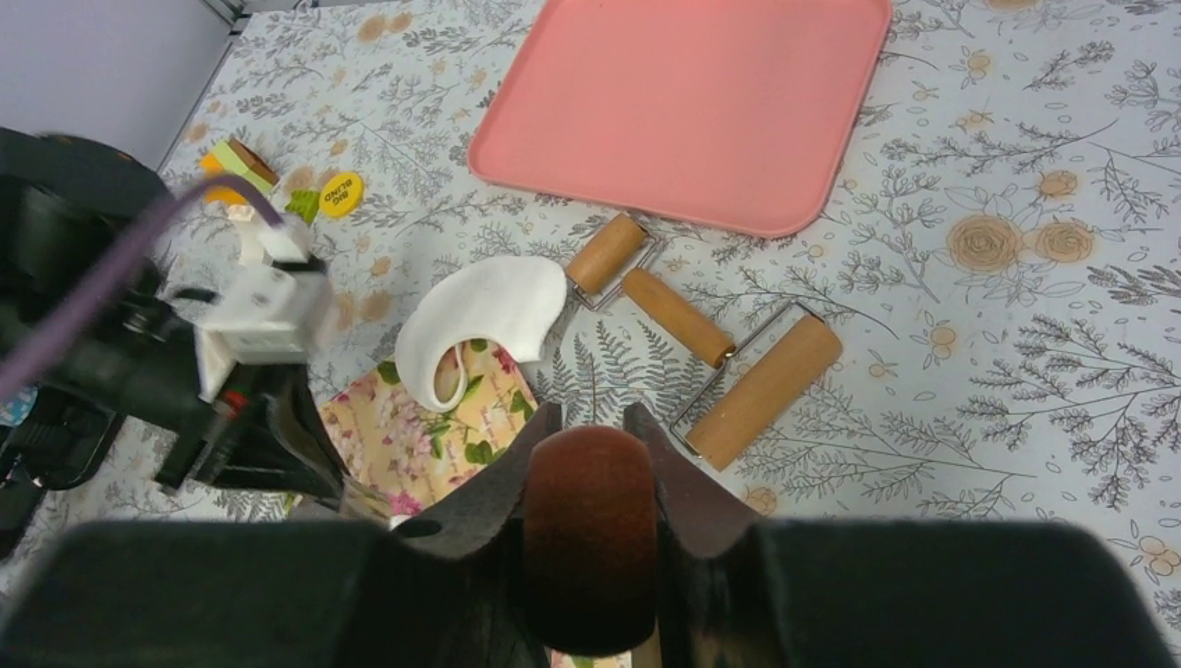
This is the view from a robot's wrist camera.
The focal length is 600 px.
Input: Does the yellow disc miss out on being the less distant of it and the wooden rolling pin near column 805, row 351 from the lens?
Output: Yes
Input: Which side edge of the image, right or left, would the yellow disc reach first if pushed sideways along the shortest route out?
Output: Left
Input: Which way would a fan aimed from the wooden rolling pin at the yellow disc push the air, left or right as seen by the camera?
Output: Left
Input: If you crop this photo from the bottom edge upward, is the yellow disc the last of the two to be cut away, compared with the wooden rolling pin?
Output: Yes
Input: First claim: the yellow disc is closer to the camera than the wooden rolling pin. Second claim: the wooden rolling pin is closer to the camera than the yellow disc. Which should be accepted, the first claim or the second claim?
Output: The second claim
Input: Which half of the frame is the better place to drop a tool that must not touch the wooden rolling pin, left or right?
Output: Left
